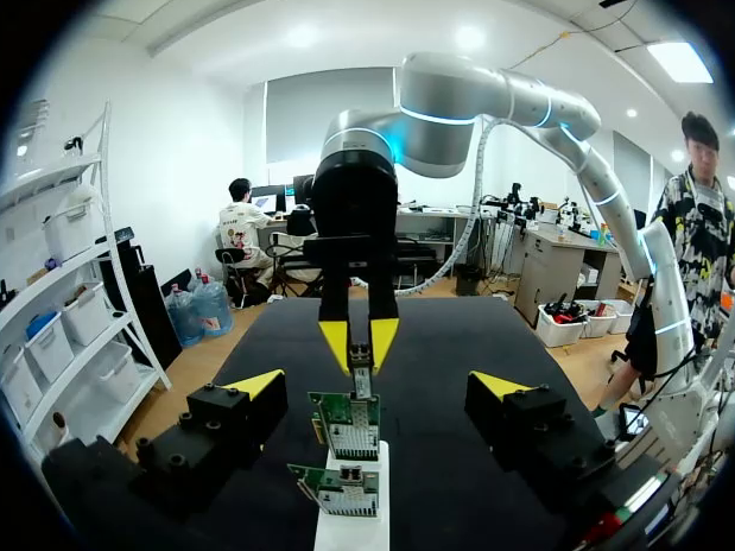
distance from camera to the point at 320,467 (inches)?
9.8 in.

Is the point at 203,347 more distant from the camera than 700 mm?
Yep.

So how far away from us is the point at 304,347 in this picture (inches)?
19.4 in.

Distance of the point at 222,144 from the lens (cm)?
234.4 cm.

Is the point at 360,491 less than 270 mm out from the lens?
Yep.

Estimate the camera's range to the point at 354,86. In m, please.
2.395 m.

